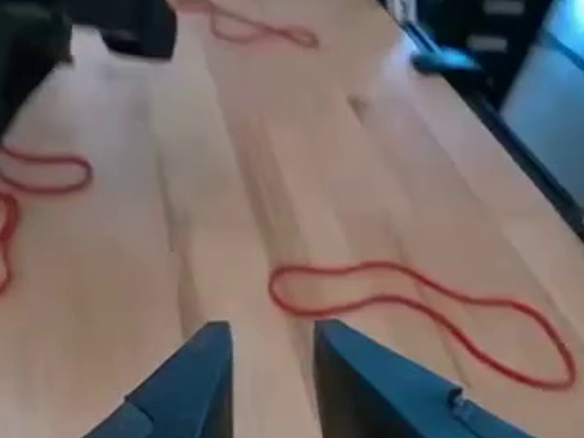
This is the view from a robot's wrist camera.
### From this vantage point, how far off is the surface at (465, 222), in inches? Reply in plain English.
Estimated at 14 inches.

### Estimate the distance from the camera to the surface at (321, 260). Give it in inches. Reply in plain English.
Roughly 12 inches.

### Now determine: the surface at (251, 50) or the surface at (73, 118), which is farther from the camera? Reply in plain English.
the surface at (251, 50)

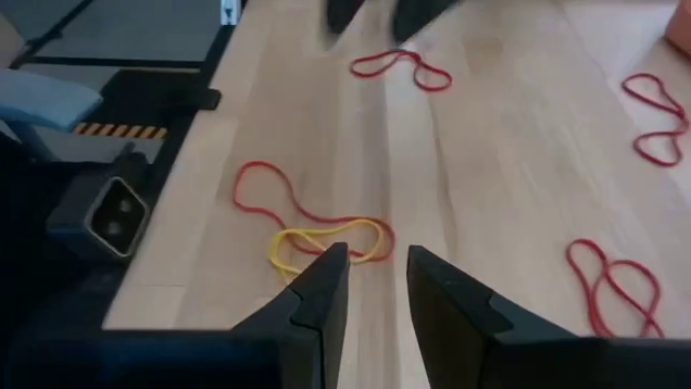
### From this vantage point, how far off is the surface at (522, 193), in inches? Reply in plain English.
Estimated at 11 inches.

### Estimate the distance from the camera to the surface at (361, 331). Give it in inches. Reply in plain English.
Roughly 8 inches.

### Now determine: the surface at (166, 201) or the surface at (220, 82), which is farther from the camera? Reply in plain English.
the surface at (220, 82)

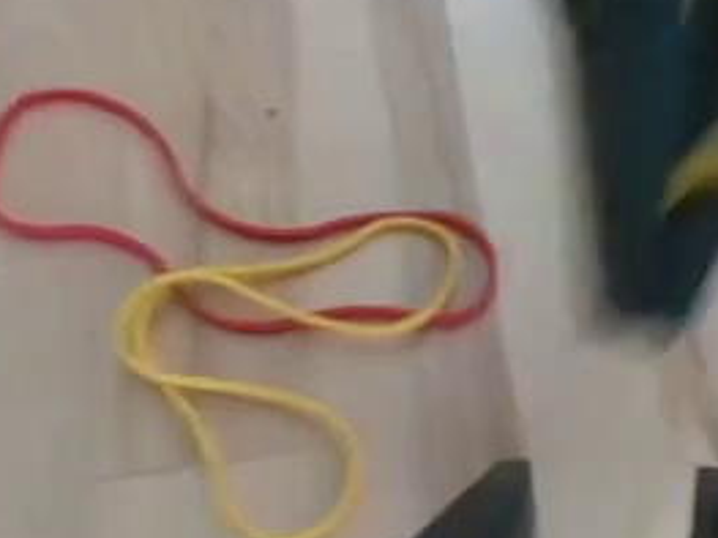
### From this vantage point, how far off is the surface at (257, 105), in inches? Reply in plain English.
Estimated at 10 inches.

### Estimate the distance from the camera to the surface at (503, 353). Give it in inches. Reply in plain English.
Roughly 8 inches.

### Now determine: the surface at (607, 25) or the surface at (277, 277), which is farther from the camera? Reply in plain English.
the surface at (277, 277)

